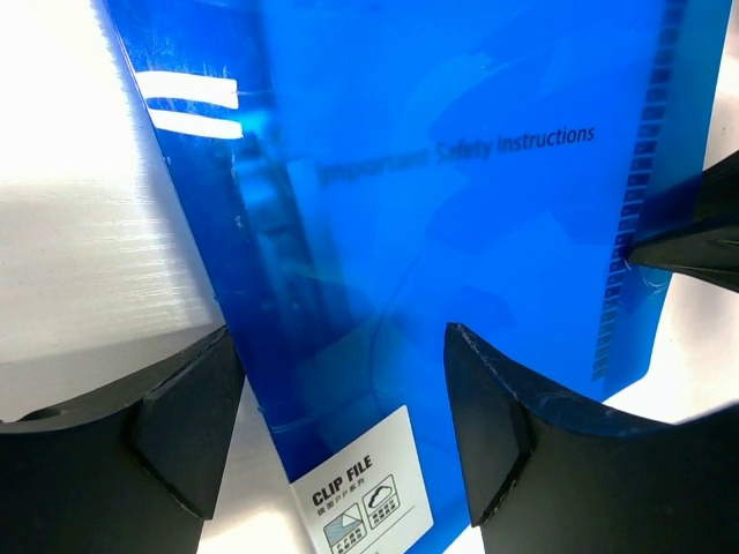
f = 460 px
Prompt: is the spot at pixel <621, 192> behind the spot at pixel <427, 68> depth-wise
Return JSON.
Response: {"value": true}

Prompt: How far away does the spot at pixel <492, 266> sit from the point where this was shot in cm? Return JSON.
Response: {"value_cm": 19.1}

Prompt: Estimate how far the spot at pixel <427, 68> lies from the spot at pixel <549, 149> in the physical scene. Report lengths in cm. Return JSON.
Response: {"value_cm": 7.0}

